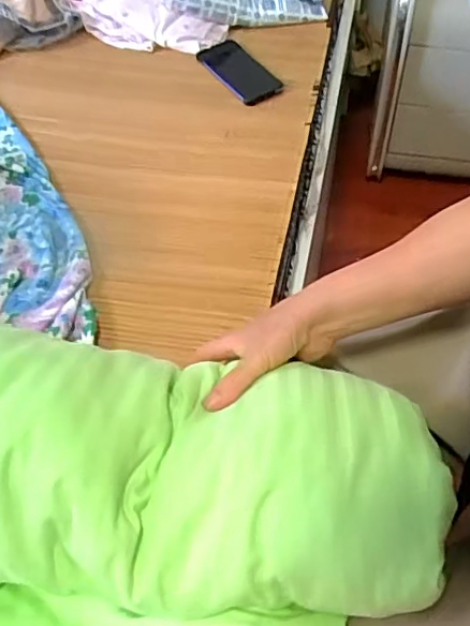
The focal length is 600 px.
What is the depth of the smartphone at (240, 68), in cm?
99.3
